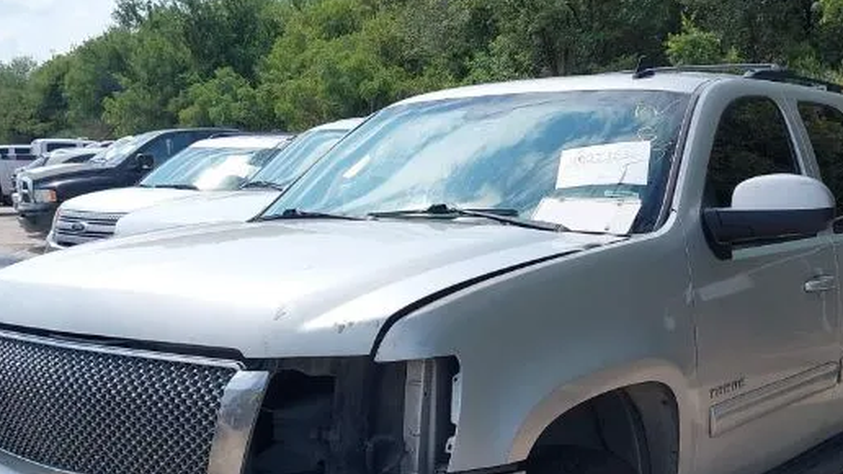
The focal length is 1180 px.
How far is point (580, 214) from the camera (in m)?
3.713
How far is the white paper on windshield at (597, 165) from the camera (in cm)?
387.3
